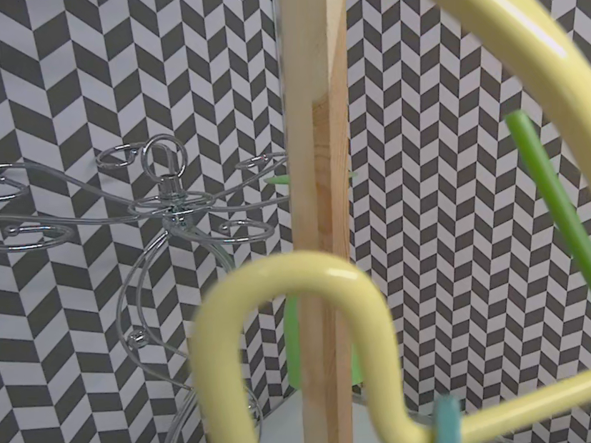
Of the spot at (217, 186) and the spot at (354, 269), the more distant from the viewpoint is the spot at (217, 186).
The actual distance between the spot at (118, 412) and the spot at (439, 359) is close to 14 inches.
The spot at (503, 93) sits 19 inches from the camera.
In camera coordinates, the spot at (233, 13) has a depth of 22 inches.
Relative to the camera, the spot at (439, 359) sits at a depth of 25 inches.
